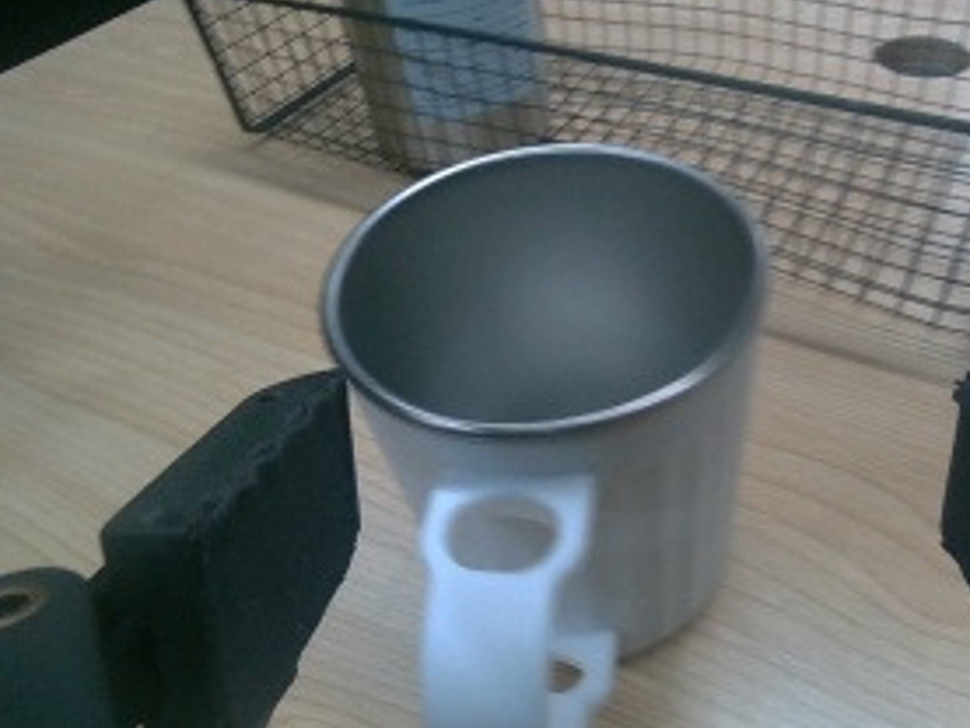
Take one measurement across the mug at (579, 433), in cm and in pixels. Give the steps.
Physical size ≈ 12.5 cm
Edges: (507, 150), (635, 652)
Apparent size = √((635 - 507)² + (652 - 150)²) = 518 px
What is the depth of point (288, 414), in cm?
7.9
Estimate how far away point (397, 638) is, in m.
0.21
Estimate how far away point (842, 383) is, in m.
0.25
